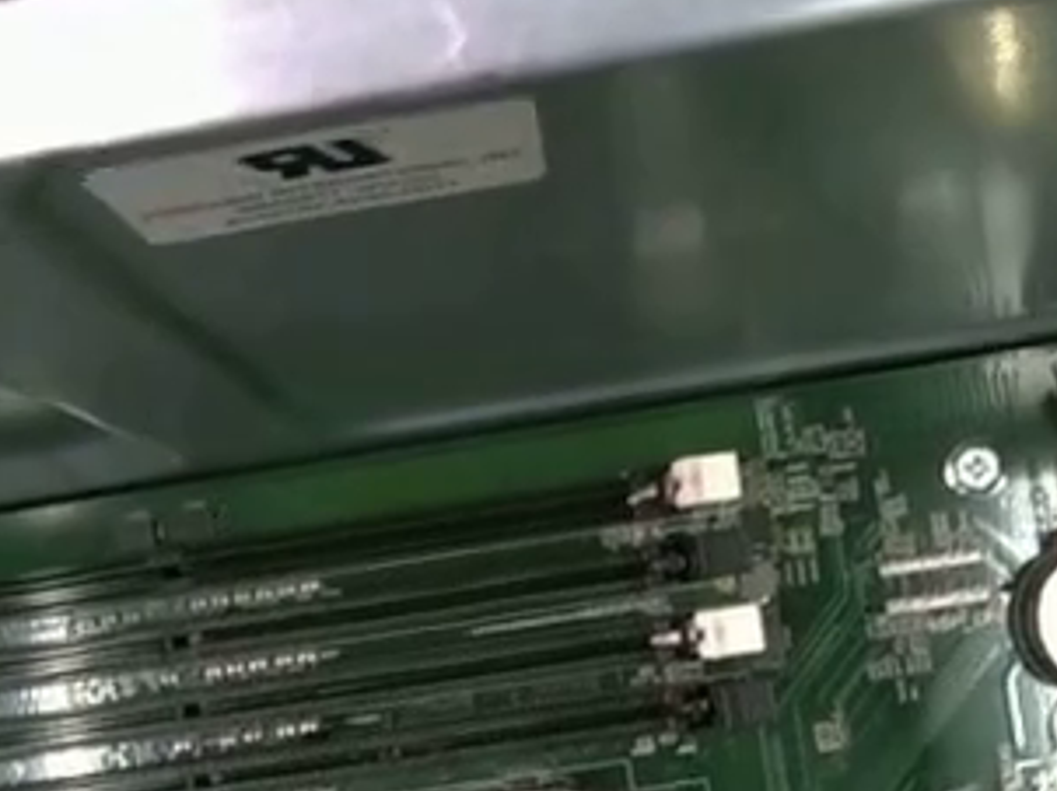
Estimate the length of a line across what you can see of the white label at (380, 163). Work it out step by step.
Real span ≈ 3.0 cm
Edges: (114, 209), (539, 136)
Span in the image = √((539 − 114)² + (209 − 136)²) = 431 px
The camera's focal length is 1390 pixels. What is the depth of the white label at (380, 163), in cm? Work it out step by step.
Distance = focal length × real span ÷ span in the image = 1390 × 3.0 ÷ 431 = 9.7 cm
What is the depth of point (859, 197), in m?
0.12
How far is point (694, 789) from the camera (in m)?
0.21
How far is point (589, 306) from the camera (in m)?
0.15
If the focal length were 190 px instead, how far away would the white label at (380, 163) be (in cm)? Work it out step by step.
Distance = focal length × real span ÷ span in the image = 190 × 3.0 ÷ 431 = 1.3 cm
